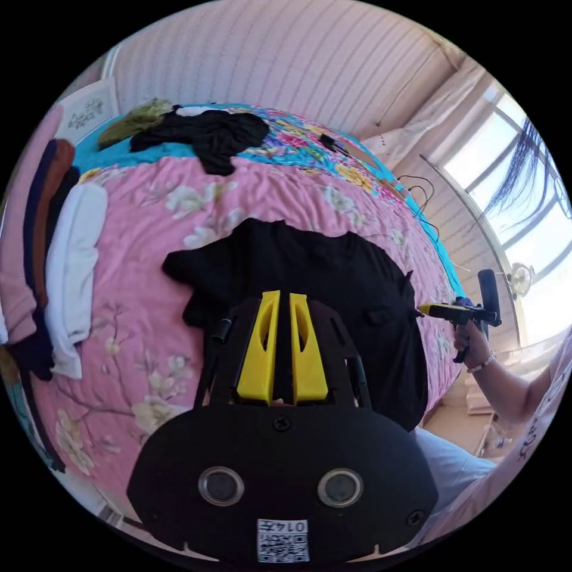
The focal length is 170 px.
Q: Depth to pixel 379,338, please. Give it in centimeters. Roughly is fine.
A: The distance between the lens and pixel 379,338 is 32 cm.
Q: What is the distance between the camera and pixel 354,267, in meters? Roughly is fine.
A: From the viewpoint of this photo, pixel 354,267 is 0.38 m away.
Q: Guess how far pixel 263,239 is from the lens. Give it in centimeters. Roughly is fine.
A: Pixel 263,239 appears at a camera distance of 32 cm.
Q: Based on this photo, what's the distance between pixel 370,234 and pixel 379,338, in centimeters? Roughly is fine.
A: The actual distance between pixel 370,234 and pixel 379,338 is close to 33 cm.
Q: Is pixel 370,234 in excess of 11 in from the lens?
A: yes
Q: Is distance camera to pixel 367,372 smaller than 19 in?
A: yes
